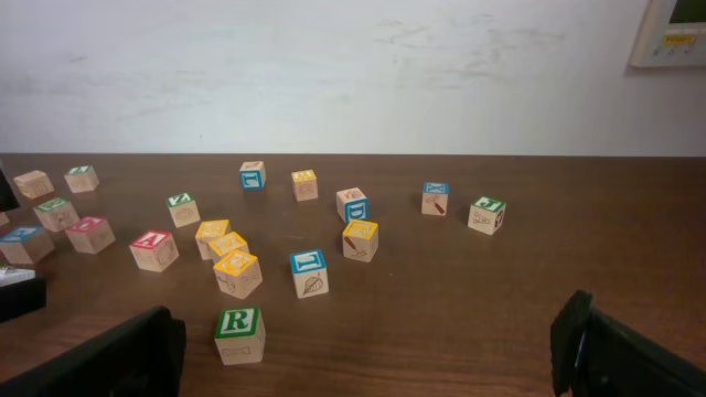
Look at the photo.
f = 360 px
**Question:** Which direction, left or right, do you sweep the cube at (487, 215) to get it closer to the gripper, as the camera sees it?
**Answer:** Left

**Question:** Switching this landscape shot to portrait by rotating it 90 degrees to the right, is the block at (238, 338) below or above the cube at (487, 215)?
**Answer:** Above

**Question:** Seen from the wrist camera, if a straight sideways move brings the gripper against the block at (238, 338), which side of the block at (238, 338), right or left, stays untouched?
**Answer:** Left

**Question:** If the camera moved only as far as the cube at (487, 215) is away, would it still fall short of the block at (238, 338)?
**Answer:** No

